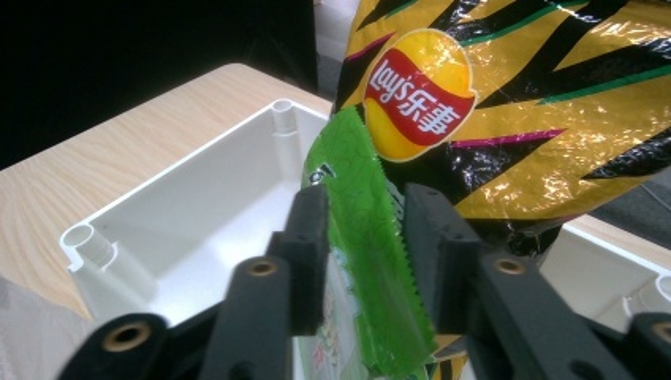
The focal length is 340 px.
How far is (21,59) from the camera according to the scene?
91.5 cm

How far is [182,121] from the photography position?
429mm

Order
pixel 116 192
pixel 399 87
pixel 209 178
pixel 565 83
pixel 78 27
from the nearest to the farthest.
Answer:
pixel 565 83 → pixel 399 87 → pixel 209 178 → pixel 116 192 → pixel 78 27

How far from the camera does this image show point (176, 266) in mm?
277

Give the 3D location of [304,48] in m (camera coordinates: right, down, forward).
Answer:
(-0.113, -0.543, 1.298)

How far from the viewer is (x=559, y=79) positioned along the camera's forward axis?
4.19 inches

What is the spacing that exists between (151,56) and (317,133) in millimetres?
1126

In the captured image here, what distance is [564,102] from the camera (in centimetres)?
10.5

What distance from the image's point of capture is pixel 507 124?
0.117m

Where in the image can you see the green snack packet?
[364,262]

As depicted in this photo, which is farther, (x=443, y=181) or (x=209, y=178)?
(x=209, y=178)

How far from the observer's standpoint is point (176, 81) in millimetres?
1258

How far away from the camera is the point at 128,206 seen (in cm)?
22.9

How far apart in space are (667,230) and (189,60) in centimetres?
167.6

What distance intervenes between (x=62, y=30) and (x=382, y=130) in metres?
1.185

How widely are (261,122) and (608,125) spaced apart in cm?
23.9

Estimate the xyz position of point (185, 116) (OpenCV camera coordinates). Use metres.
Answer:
(-0.189, -0.096, 0.436)

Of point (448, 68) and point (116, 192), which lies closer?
point (448, 68)
